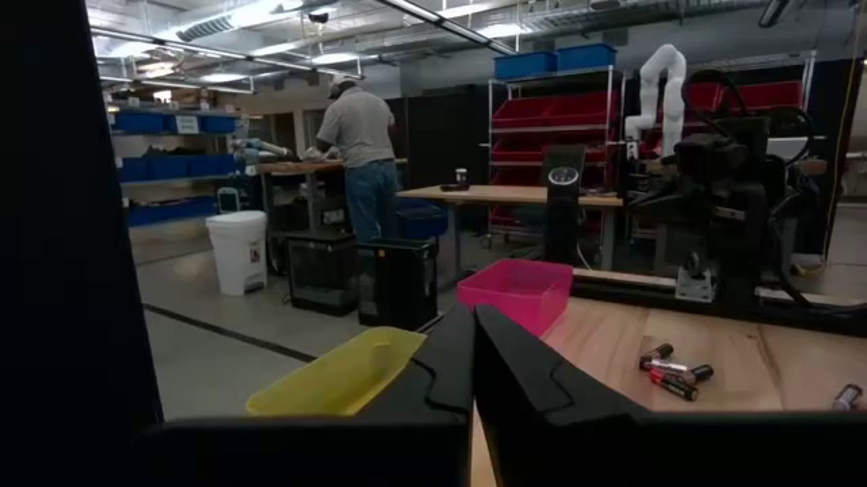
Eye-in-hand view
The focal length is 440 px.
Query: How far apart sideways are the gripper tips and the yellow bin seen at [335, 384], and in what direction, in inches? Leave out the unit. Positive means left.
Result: 4.3
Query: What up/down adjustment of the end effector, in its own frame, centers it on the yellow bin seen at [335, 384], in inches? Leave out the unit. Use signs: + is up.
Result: -8.5
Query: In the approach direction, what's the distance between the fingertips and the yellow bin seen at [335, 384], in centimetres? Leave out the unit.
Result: 25.9
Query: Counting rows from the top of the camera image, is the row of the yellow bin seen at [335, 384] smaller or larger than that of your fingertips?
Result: larger
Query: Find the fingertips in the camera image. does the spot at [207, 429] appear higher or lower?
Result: lower
